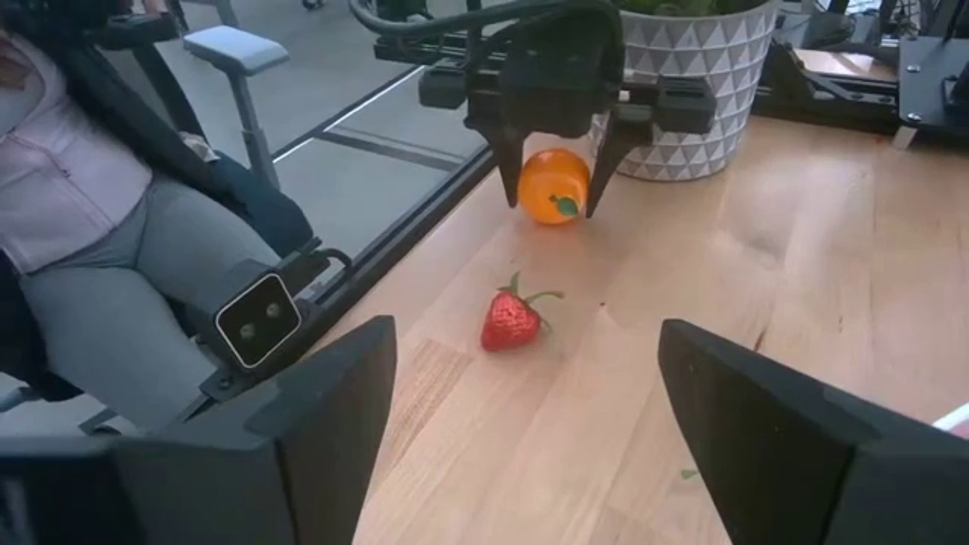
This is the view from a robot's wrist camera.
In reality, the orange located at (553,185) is 0.049 m wide.
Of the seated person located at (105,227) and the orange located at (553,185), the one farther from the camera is the seated person.
